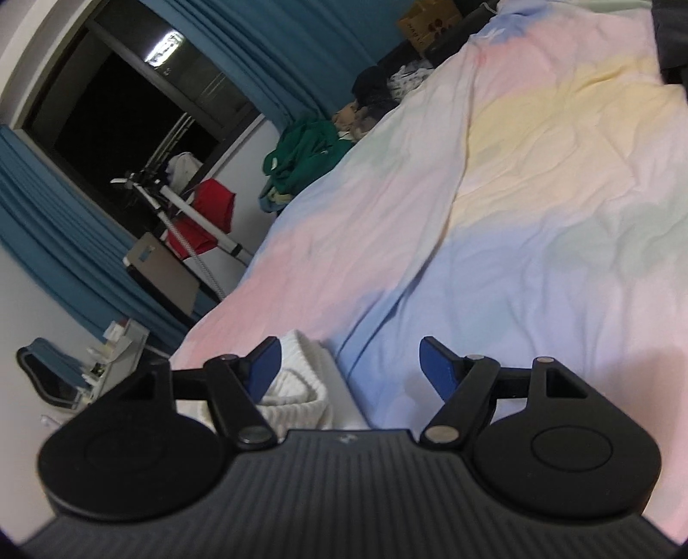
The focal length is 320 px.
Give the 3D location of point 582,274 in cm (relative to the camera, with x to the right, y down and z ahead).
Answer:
(17.4, 0.3, 19.4)

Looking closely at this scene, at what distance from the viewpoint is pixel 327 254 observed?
0.48 metres

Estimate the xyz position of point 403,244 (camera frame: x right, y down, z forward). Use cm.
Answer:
(6.2, -3.1, 37.2)

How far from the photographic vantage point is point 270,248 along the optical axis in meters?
0.62

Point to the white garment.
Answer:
(301,378)

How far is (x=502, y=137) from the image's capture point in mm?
354

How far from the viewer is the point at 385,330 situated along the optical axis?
12.11 inches

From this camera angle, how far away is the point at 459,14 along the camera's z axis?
1.15 m

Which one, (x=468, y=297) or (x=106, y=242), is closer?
(x=468, y=297)

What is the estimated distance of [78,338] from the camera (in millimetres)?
1567

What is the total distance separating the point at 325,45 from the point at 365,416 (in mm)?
1723

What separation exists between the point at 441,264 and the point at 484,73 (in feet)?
1.34

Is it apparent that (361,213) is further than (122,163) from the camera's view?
No

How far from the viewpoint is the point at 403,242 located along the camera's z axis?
1.231 ft

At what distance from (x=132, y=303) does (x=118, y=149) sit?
1.03m

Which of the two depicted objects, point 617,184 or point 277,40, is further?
point 277,40

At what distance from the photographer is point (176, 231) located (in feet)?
3.86

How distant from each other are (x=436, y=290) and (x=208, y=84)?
72.40 inches
